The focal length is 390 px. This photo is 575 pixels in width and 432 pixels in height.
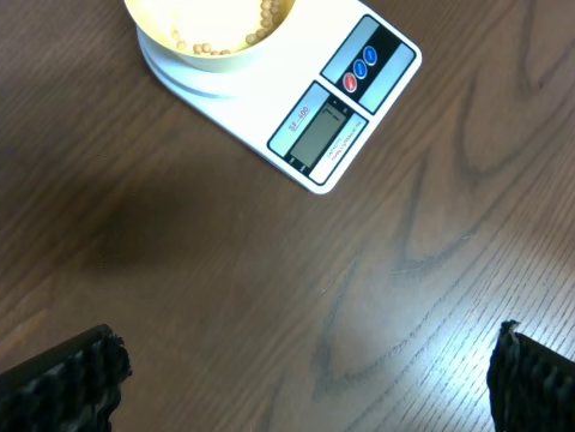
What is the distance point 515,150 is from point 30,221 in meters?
0.409

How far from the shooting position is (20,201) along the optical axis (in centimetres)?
32.8

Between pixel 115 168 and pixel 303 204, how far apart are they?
158mm

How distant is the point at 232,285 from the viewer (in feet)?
1.034

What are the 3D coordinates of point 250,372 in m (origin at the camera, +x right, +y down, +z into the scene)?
(-0.028, 0.122, 0.306)

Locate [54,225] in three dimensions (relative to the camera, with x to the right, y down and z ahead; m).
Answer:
(-0.188, 0.007, 0.325)

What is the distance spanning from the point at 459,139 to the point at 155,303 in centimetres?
28.6

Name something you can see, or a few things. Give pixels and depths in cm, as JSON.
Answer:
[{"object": "wood table", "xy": [224, 264], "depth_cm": 31.7}]

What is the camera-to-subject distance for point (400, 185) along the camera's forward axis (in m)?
0.322

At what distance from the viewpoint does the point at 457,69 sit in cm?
33.3

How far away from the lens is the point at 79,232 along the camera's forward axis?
0.324 m

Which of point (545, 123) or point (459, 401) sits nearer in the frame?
point (459, 401)

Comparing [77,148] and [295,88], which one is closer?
[295,88]

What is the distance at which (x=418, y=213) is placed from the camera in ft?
1.044

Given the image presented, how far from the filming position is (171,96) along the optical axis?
33.6 centimetres

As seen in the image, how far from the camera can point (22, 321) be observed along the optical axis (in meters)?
0.316

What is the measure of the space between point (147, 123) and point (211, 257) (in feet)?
0.412

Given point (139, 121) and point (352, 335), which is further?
point (139, 121)
